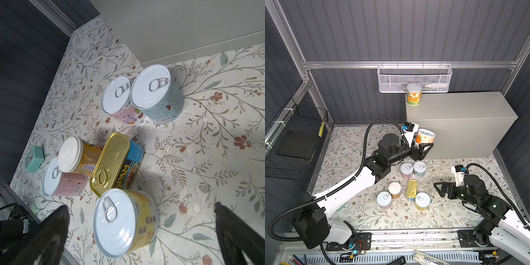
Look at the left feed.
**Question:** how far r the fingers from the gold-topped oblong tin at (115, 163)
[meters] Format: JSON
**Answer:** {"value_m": 0.15}

